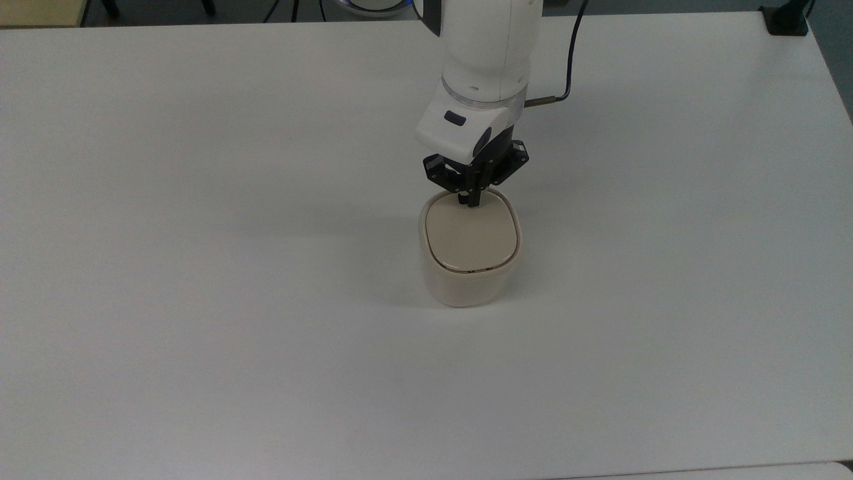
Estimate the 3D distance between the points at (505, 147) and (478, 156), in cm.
3.3
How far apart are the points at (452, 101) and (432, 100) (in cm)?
2.0
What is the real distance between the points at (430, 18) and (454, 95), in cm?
7.4
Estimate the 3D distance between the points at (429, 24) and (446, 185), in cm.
20.9
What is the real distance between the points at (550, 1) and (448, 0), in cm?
14.4
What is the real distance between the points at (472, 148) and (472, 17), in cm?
12.2
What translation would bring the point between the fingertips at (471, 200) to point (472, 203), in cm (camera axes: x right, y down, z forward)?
0.0, 0.4, -1.4
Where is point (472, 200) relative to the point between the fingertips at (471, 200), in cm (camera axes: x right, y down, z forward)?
0.0, 0.1, -2.0
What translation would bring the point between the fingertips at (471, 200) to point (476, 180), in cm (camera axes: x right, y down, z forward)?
0.4, -2.2, -4.0
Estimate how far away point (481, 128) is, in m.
0.568
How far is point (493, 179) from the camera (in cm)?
73.5
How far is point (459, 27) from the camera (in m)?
0.506
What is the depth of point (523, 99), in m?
0.596
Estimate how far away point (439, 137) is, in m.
0.571
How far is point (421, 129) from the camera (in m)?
0.578
